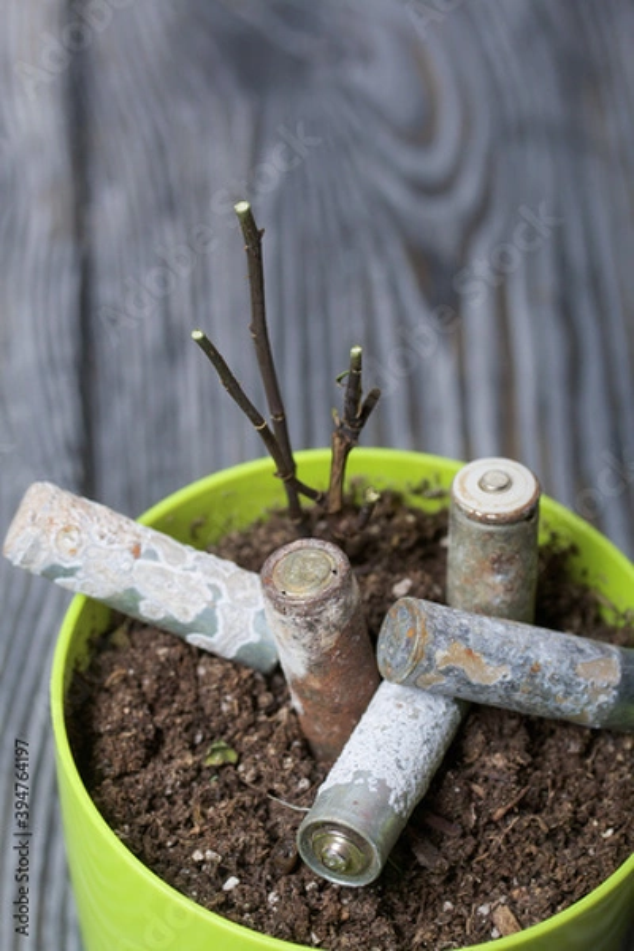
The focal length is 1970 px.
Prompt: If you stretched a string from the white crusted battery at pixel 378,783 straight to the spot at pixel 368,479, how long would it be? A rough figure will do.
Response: About 9 centimetres.

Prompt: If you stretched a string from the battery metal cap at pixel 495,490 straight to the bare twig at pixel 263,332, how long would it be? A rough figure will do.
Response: About 5 centimetres.

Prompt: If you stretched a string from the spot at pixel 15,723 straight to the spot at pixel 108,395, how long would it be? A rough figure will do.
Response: About 9 centimetres.

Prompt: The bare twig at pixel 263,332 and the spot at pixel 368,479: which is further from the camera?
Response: The spot at pixel 368,479.

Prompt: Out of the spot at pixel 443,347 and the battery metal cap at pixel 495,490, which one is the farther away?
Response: The spot at pixel 443,347.

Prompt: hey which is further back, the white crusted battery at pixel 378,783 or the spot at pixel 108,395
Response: The spot at pixel 108,395.

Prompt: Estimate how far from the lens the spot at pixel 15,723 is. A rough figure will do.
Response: About 41 centimetres.

